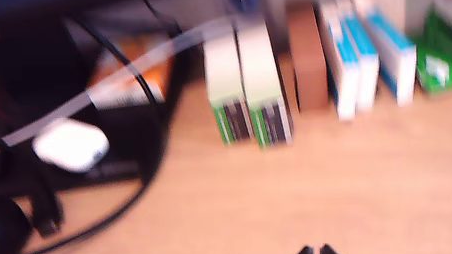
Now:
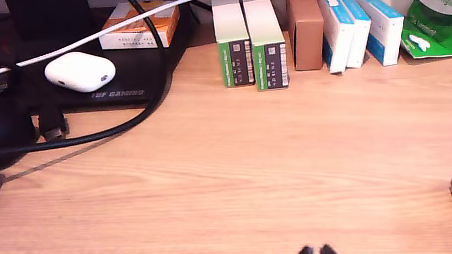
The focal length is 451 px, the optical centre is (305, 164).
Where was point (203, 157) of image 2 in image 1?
[201, 251]
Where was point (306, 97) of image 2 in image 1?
[312, 157]
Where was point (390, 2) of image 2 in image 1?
[402, 19]
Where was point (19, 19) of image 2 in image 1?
[8, 82]
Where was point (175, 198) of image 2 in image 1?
out of view
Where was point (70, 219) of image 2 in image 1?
out of view
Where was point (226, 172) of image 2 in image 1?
out of view
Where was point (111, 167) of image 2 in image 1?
out of view
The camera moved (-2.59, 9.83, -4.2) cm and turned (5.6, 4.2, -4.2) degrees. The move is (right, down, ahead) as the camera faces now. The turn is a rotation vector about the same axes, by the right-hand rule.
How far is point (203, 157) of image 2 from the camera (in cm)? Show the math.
Match in image 1: (201, 251)
Lens distortion: small
Corrected for the turn = (201, 251) rotated by (-5.6, -4.2, 4.2) degrees = (155, 291)
Shift in y = 291 - 157 = 134 px
Pixels from centre = 291 - 164 = 127 px
Depth = (focal length * move down - pixels from centre * move ahead) / shift = (451 * 9.83 - 127 * (-4.2)) / 134 = (4433.33 - (-533.4)) / 134 = 4966.73 / 134 = 37.1 cm
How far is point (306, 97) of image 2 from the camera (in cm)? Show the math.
Match in image 1: (312, 157)
Lens distortion: small
Corrected for the turn = (312, 157) rotated by (-5.6, -4.2, 4.2) degrees = (278, 200)
Shift in y = 200 - 97 = 103 px
Pixels from centre = 200 - 164 = 36 px
Depth = (focal length * move down - pixels from centre * move ahead) / shift = (451 * 9.83 - 36 * (-4.2)) / 103 = (4433.33 - (-151.2)) / 103 = 4584.53 / 103 = 44.5 cm
